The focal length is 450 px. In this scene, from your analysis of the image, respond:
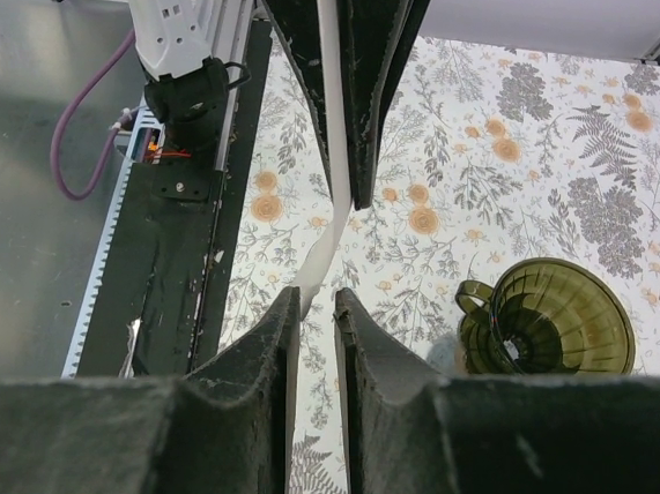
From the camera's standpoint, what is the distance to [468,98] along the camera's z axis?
688mm

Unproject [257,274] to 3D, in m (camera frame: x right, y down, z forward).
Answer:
(-0.086, 0.032, 0.534)

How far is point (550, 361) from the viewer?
14.26 inches

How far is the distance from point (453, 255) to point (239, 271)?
26.5 cm

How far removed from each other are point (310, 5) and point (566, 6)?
32.78 inches

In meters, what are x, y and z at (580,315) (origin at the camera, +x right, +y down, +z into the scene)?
(0.195, 0.053, 0.353)

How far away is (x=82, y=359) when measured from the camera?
469 millimetres

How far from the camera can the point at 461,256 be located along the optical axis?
57.1 centimetres

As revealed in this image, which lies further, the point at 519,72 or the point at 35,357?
the point at 519,72

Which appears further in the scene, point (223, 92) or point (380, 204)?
point (380, 204)

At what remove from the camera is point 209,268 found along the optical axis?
0.533 metres

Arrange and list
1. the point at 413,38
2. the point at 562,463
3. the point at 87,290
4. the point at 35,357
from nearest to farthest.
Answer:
the point at 562,463
the point at 413,38
the point at 35,357
the point at 87,290

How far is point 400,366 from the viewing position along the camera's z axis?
0.277ft

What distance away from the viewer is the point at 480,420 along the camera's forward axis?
32 mm

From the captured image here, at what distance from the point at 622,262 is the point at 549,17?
17.71 inches

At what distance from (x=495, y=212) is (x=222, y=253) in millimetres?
358

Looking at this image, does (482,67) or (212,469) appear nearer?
(212,469)

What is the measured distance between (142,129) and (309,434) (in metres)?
0.443

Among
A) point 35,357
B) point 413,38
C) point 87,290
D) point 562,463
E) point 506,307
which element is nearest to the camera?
point 562,463

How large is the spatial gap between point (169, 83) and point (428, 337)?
393 millimetres

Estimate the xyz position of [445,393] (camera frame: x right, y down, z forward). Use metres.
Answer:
(0.009, 0.011, 0.034)

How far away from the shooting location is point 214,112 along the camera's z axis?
0.573 metres

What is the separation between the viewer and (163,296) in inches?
20.00
